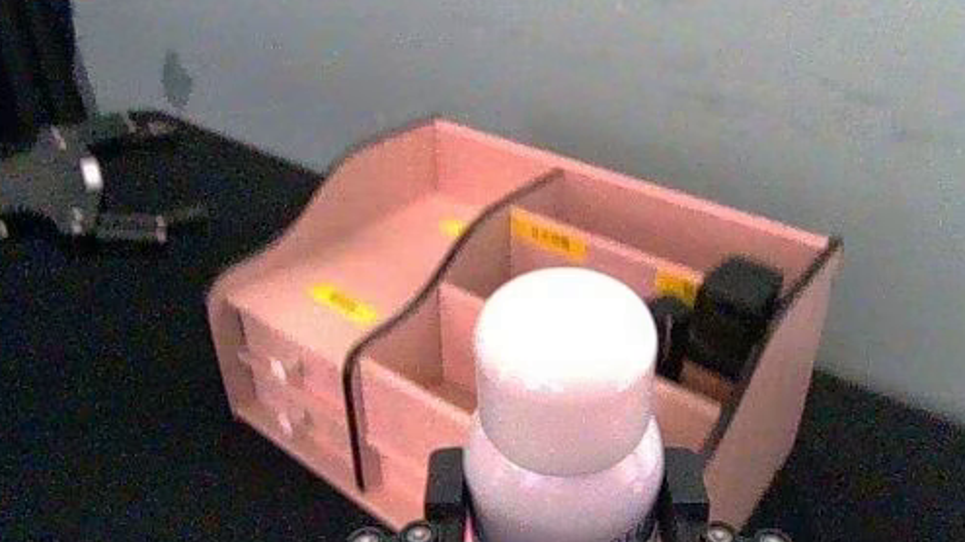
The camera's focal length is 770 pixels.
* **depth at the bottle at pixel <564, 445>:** 13.3 cm
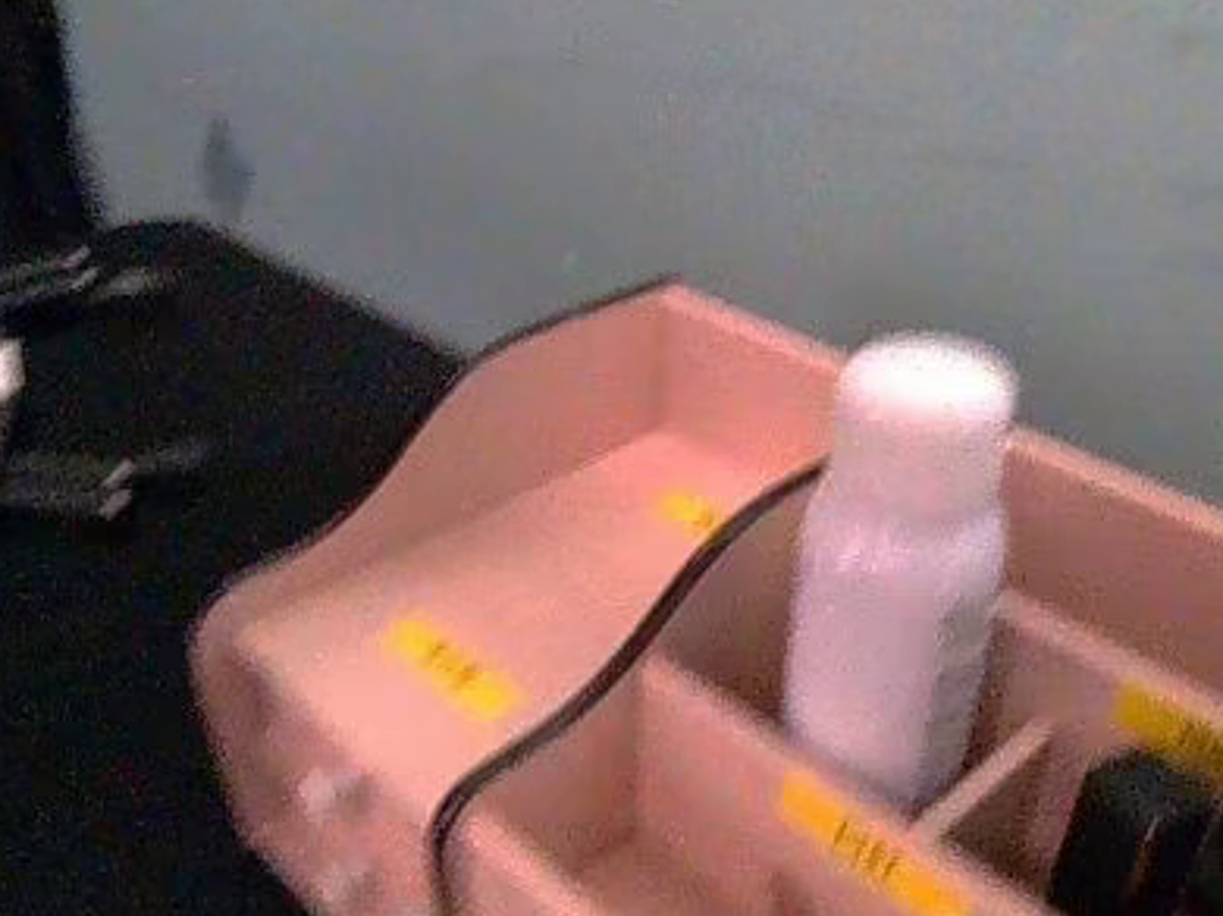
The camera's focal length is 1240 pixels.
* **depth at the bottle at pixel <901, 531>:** 24.7 cm
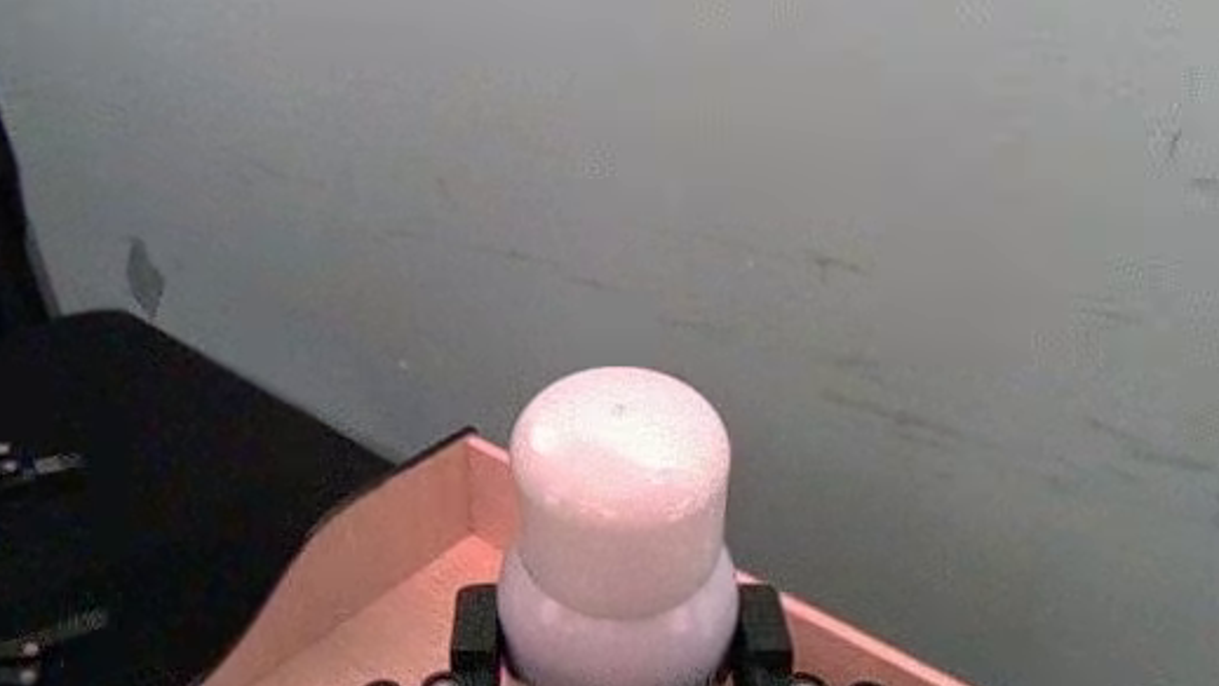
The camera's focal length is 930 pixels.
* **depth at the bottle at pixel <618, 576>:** 13.4 cm
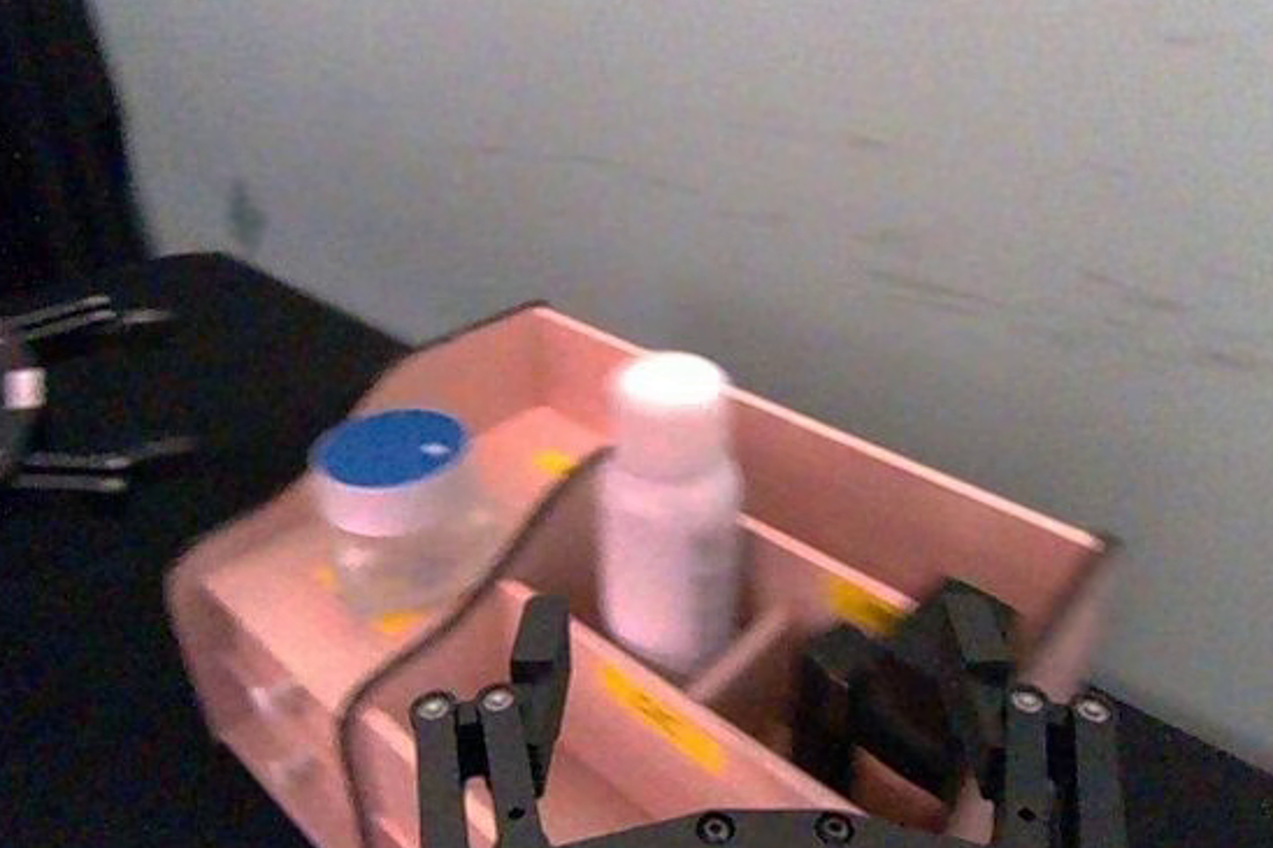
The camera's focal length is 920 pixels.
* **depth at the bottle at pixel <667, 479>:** 26.6 cm
